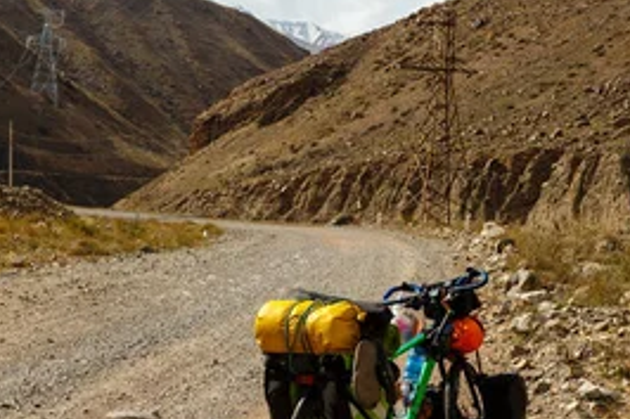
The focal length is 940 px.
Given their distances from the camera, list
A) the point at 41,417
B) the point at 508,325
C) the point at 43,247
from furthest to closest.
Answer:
the point at 43,247 > the point at 508,325 > the point at 41,417

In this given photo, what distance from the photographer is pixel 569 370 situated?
29.8 ft

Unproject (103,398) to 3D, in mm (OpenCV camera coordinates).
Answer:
(-1911, 1710, 8303)

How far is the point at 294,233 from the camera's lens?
33312 mm

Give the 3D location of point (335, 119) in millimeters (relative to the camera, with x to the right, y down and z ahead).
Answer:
(1276, -6254, 66986)

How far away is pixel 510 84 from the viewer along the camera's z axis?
55.5 metres

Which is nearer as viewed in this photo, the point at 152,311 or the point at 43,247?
the point at 152,311

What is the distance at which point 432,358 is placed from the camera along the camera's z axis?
6353 millimetres

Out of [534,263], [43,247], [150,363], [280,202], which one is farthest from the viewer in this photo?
[280,202]

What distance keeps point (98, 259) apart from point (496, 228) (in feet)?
36.9

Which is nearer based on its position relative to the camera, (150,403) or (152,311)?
(150,403)

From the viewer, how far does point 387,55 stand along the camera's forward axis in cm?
7434

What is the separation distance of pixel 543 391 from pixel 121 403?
12.4 feet

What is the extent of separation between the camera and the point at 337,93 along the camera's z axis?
7324 centimetres

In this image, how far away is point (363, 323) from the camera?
19.0 ft

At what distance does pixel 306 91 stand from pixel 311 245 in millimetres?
51425

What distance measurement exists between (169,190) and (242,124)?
12.9m

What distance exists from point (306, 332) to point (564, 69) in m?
50.0

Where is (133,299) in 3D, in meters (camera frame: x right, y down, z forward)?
(-2.74, 1.36, 14.00)

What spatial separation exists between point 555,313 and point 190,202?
2113 inches

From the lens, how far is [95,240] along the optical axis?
22.7 metres

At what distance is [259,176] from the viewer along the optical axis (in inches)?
2456
